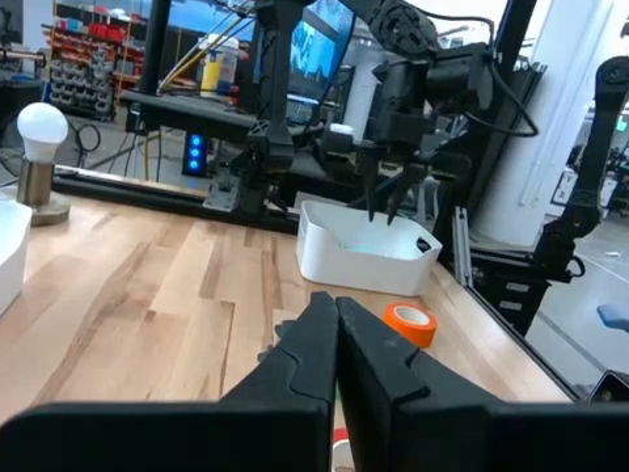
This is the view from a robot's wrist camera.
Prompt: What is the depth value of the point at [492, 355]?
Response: That's 52 centimetres.

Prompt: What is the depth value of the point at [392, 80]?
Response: That's 52 centimetres.

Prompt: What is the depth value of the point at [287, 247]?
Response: That's 69 centimetres.

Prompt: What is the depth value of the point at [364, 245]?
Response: That's 72 centimetres.

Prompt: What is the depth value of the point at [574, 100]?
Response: That's 343 centimetres.

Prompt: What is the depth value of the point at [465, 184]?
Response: That's 79 centimetres.

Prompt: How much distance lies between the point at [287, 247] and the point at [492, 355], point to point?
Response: Somewhere around 34 centimetres.

